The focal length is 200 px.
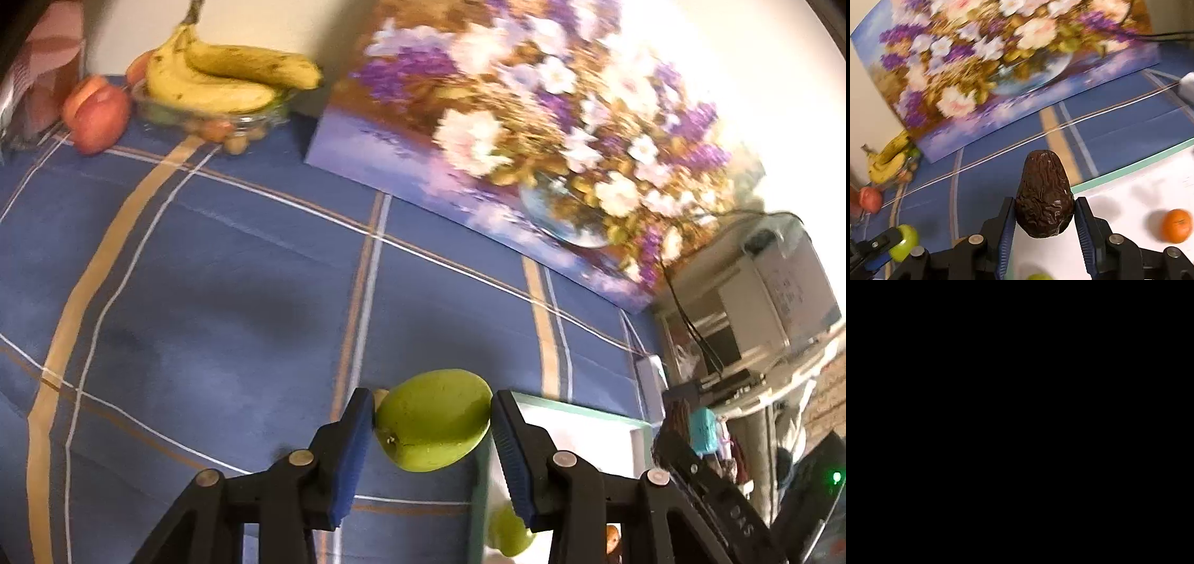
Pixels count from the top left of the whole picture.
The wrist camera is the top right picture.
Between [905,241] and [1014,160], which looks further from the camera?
[1014,160]

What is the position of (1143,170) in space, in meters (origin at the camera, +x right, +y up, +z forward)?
(0.150, -0.037, 0.209)

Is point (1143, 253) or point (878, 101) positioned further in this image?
point (878, 101)

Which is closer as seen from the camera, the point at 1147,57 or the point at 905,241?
the point at 905,241

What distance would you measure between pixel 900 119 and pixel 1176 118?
54.8 centimetres

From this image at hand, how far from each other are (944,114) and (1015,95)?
0.156m

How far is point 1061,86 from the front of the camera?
370 millimetres

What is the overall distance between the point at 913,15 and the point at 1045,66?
0.284 m

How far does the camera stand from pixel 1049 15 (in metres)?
0.299

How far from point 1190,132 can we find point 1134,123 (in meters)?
0.095

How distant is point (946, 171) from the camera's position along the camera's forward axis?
0.405m

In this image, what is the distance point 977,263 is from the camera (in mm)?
66

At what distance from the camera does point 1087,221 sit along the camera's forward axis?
0.279 feet

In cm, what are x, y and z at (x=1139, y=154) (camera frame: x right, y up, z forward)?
(16.0, -1.8, 23.4)

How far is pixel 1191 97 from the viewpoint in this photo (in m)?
0.240

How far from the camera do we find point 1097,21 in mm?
300

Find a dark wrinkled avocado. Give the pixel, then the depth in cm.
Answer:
[1044,198], 10.5 cm

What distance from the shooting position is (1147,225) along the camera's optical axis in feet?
0.572
